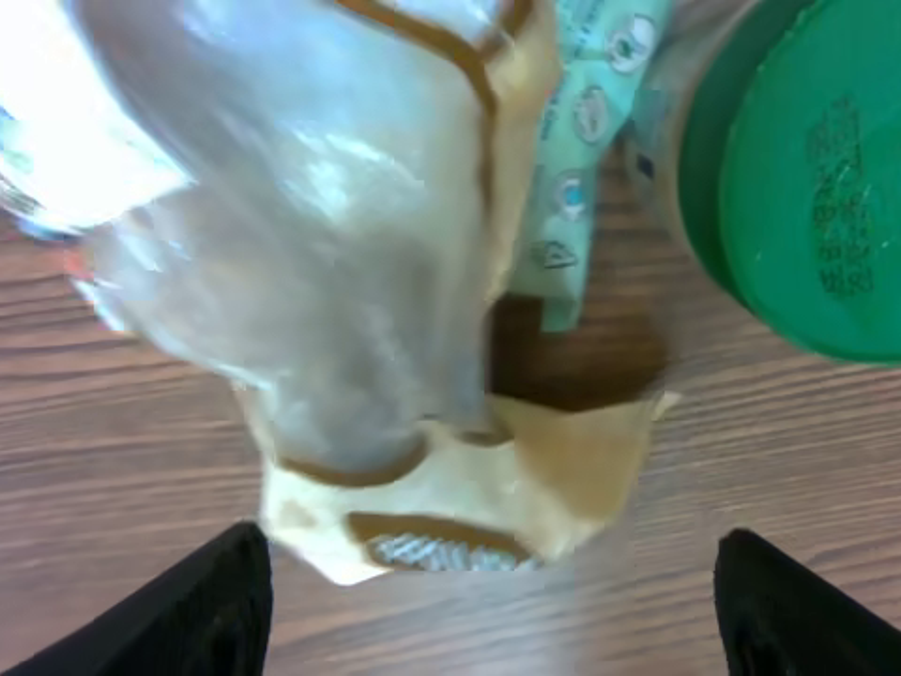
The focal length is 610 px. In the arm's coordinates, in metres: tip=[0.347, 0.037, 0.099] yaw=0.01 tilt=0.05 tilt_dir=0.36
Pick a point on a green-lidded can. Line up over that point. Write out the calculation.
Green-lidded can: at (890, 169)
Going straight down, the gripper lands at: (495, 310)
Error right in the picture ≈ 0.060 m
Error up in the picture ≈ 0.056 m
Picture right, in the arm's axes = (cos(yaw), sin(yaw)) = (cos(0.01), sin(0.01)) = (1.000, 0.010)
Picture up, in the arm's axes = (-sin(yaw), cos(yaw)) = (-0.010, 1.000)
Move = error right × picture right + error up × picture up = 0.060 × (1.000, 0.010) + 0.056 × (-0.010, 1.000) = (0.059, 0.057) m
New position = tip + move = (0.347, 0.037) + (0.059, 0.057) = (0.406, 0.094) m
Length of the move = √(0.059² + 0.057²) = 0.082 m
Already lined up (within 0.02 m)? 0.082 ≥ 0.02, so no
